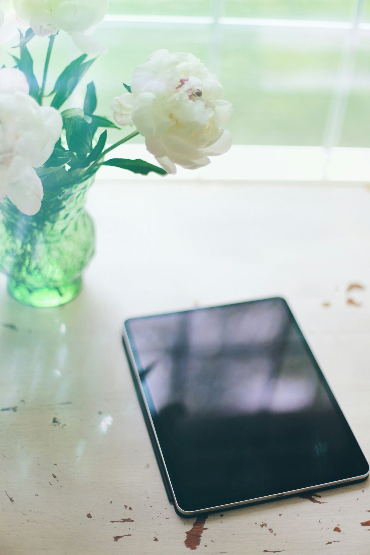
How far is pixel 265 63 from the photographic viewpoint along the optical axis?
155 inches

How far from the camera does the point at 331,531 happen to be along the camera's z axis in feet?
1.63

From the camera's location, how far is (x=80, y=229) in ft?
2.05

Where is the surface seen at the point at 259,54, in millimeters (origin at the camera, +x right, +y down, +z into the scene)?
(680, -2043, 4074)

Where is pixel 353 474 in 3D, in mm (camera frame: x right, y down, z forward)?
(199, 232, 525)

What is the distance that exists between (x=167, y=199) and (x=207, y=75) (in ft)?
1.50

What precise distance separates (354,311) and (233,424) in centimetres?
30

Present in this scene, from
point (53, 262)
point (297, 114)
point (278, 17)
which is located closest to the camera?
point (53, 262)

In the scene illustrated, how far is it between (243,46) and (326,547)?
449cm

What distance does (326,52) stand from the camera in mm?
3934

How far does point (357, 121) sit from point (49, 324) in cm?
326

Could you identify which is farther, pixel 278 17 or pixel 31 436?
pixel 278 17

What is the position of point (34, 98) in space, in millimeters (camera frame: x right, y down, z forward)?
(-177, -211, 521)

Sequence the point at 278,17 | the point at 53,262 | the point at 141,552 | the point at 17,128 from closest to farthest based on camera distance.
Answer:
the point at 17,128 < the point at 141,552 < the point at 53,262 < the point at 278,17

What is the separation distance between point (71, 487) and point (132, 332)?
21cm

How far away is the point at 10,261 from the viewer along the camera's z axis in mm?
596

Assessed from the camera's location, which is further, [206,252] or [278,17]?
[278,17]

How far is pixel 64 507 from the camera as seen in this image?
495 millimetres

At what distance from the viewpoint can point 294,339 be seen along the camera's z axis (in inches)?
25.4

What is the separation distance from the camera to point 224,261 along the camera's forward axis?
2.56ft

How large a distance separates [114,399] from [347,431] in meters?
0.30

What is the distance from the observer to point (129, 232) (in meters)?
0.82

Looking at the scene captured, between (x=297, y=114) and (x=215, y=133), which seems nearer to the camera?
(x=215, y=133)
